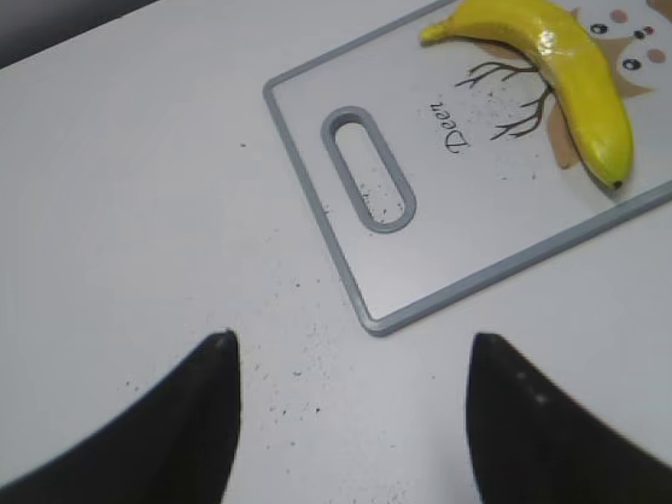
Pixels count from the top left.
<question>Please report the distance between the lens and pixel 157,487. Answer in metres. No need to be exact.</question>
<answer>Close to 0.07m.</answer>
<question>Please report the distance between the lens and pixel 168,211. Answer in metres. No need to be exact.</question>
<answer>Close to 0.44m.</answer>
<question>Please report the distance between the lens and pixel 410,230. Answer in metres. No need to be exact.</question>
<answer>Close to 0.39m.</answer>
